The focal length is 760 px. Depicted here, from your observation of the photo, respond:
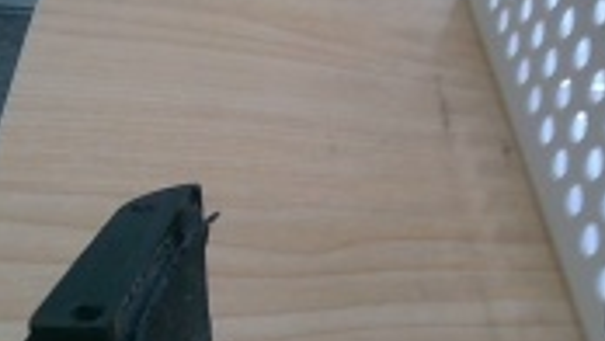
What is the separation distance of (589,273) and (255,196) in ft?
0.33

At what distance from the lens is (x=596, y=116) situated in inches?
8.05

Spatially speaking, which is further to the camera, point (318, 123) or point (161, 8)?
point (161, 8)

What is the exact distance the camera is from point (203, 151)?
9.53 inches

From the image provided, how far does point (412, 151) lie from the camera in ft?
0.84

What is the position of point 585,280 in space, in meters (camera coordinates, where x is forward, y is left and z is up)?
(0.212, -0.081, -0.031)

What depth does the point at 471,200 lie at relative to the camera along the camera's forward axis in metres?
0.24

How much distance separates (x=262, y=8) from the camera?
30.1 centimetres

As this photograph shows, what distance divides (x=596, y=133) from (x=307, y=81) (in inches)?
4.22

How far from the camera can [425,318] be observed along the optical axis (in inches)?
8.26

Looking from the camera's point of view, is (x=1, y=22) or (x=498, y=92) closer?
(x=498, y=92)

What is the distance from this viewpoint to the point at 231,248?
217mm

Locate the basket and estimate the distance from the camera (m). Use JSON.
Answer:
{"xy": [568, 106], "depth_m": 0.222}

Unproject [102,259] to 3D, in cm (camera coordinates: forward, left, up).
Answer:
(8.0, 2.1, -0.9)

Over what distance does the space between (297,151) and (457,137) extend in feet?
0.19

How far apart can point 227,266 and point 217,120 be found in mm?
60

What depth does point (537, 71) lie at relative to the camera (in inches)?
9.68

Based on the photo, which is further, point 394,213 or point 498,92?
point 498,92
